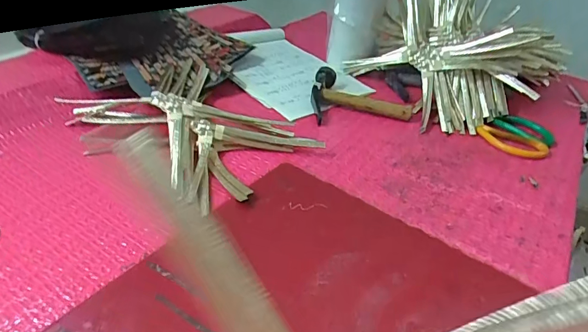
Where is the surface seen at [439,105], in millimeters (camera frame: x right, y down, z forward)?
(219, -91, 635)

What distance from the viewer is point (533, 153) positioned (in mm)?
584

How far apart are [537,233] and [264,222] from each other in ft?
0.987

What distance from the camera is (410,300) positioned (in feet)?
1.199

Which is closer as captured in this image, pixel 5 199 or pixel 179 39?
pixel 5 199

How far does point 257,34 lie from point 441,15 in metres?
0.322

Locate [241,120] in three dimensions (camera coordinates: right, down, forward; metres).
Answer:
(-0.069, -0.059, 0.548)

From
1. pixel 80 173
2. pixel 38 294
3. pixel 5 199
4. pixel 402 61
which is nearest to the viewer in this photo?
pixel 38 294

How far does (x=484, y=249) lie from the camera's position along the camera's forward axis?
0.432m

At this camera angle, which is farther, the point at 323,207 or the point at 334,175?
the point at 334,175

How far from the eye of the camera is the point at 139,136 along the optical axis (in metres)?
0.531

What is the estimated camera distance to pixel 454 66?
25.39 inches

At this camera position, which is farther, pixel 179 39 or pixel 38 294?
pixel 179 39

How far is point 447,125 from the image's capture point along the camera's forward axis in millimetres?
642

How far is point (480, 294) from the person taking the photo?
374 millimetres

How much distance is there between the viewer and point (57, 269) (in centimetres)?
37.3

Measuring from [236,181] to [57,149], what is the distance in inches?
9.19

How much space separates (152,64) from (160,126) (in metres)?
0.177

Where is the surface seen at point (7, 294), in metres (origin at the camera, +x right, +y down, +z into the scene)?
(-0.236, 0.105, 0.348)

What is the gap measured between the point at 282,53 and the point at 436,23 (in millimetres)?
285

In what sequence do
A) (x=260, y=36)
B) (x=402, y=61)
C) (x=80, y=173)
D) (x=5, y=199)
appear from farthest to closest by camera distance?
(x=260, y=36) > (x=402, y=61) > (x=80, y=173) > (x=5, y=199)

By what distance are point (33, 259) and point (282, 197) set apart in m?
0.236

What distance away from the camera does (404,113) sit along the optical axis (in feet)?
2.075
